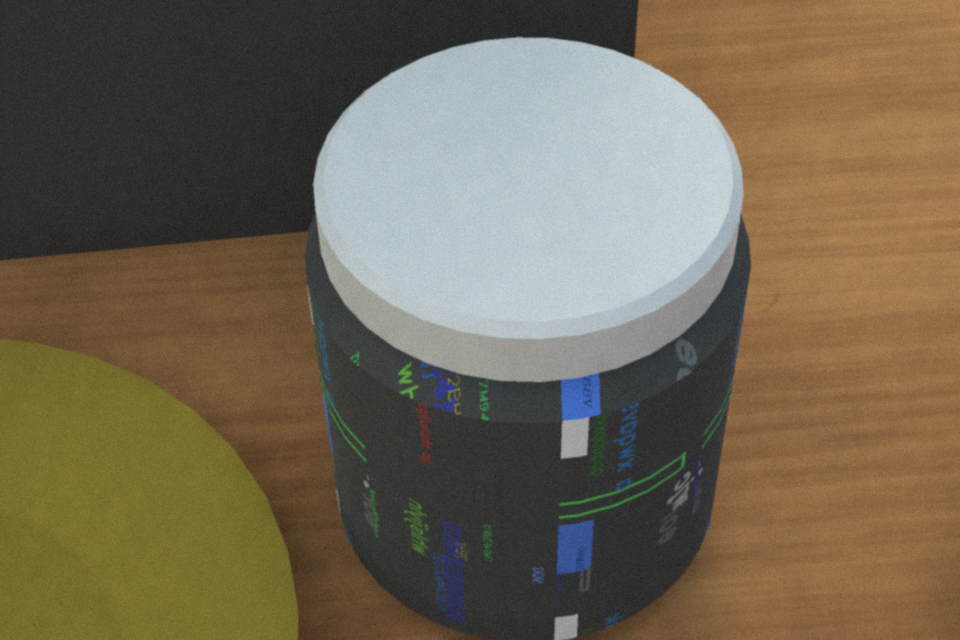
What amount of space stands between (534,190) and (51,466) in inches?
5.40

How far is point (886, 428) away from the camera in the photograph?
37.0cm

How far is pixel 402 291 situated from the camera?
26.7cm

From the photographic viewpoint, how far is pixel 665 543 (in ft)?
1.049

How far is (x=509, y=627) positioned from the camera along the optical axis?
325 millimetres

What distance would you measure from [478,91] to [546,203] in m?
0.032

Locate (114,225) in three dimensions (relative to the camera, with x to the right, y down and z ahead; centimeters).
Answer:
(-9.1, -2.3, 40.5)

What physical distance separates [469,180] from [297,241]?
135 millimetres

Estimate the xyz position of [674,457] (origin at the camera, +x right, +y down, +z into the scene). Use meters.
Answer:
(0.036, 0.025, 0.298)

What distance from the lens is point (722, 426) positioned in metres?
0.317

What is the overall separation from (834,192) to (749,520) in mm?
106

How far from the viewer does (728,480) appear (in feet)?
1.186

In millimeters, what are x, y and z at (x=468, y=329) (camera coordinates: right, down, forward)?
(-2, 2, 264)

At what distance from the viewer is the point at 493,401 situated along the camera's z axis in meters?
0.274

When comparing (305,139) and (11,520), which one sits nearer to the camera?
(11,520)

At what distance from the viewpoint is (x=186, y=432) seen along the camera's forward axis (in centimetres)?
35.1

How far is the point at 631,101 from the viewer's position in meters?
0.297

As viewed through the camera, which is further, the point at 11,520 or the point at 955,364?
the point at 955,364

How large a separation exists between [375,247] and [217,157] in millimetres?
129

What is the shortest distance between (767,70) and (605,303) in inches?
8.18
